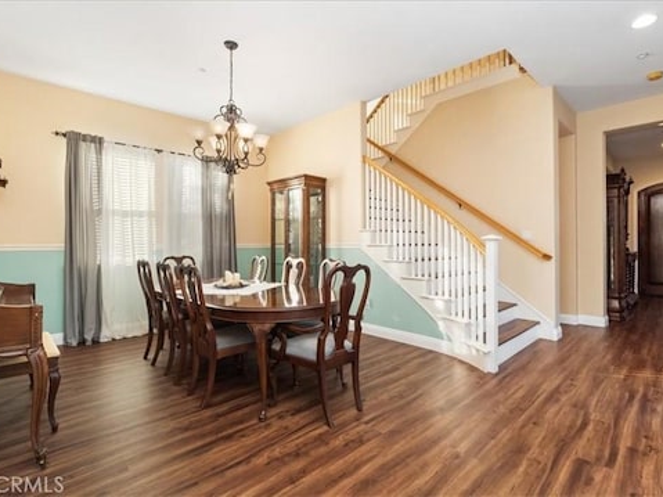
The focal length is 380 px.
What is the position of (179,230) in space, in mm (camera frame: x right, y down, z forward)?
(-2004, -238, 5252)

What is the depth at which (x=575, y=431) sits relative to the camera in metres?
2.20

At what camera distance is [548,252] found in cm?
435

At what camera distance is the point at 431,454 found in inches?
79.6

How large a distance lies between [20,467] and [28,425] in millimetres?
558

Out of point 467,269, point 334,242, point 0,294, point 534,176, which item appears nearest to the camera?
point 0,294

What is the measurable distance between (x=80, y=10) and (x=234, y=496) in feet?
11.4

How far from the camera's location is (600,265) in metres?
4.83

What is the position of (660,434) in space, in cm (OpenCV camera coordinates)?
(195, 110, 212)

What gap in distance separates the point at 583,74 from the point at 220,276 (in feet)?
16.7

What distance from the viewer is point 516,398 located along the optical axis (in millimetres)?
2705

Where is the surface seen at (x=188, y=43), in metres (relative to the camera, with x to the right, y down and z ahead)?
(-1.24, -1.80, 3.46)

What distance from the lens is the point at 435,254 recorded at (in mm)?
4410

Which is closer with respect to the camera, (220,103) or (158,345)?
(158,345)

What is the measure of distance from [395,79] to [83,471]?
414 cm

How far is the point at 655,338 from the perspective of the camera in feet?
13.8

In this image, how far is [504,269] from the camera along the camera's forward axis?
15.8ft

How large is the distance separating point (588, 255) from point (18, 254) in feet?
22.3

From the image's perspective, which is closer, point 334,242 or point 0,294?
point 0,294

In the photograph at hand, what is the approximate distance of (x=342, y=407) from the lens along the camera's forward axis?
264 centimetres

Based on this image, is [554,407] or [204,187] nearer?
[554,407]

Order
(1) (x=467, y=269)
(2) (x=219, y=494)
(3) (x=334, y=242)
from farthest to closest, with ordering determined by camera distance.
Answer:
(3) (x=334, y=242), (1) (x=467, y=269), (2) (x=219, y=494)

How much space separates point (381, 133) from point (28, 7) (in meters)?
4.35
